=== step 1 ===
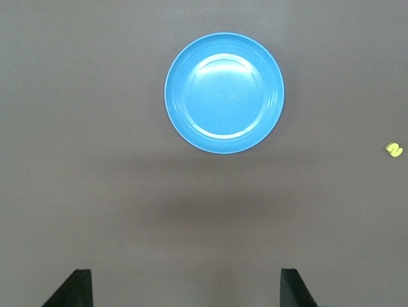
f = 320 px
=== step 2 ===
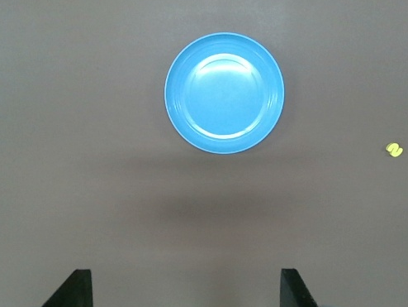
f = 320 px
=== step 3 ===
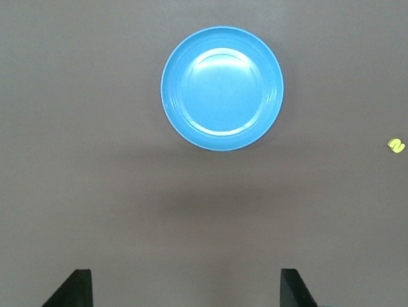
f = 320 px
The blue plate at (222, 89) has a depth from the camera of 533 millimetres.
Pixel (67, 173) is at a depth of 586 millimetres.
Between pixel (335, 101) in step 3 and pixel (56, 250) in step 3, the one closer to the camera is pixel (335, 101) in step 3.
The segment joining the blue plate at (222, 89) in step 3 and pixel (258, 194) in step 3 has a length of 198 millimetres.
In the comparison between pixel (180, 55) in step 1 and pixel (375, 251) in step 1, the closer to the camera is pixel (180, 55) in step 1.
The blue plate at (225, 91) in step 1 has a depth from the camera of 544 millimetres.
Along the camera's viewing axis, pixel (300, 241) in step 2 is 601 millimetres out.
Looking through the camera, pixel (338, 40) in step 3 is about 509 millimetres away.
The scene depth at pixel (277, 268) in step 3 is 609 millimetres.
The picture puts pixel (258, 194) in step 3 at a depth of 577 millimetres.
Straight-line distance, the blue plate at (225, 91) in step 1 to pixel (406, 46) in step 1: 305 millimetres.
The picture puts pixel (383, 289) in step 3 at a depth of 609 millimetres.
